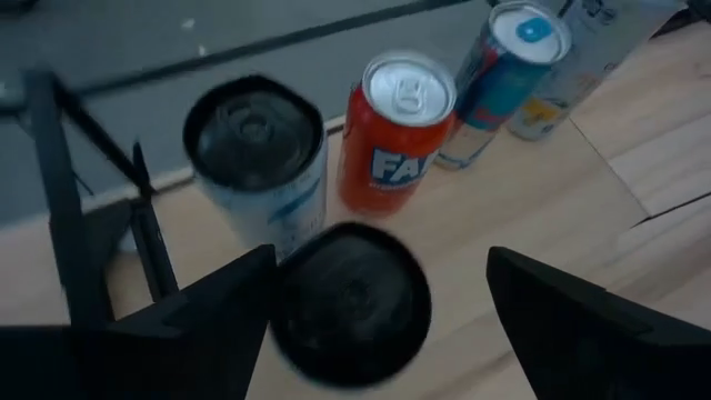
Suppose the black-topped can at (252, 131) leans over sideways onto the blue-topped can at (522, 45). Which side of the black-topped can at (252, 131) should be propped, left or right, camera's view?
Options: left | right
right
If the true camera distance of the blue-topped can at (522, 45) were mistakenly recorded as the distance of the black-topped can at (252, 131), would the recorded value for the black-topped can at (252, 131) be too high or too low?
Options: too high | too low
too high
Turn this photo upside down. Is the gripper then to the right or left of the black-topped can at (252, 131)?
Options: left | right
left
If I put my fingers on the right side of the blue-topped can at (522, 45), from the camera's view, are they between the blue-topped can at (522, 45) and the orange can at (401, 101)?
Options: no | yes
no
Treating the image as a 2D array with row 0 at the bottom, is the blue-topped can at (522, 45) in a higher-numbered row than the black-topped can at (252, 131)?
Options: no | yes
yes
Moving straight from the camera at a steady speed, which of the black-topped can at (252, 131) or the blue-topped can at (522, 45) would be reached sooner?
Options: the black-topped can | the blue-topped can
the black-topped can
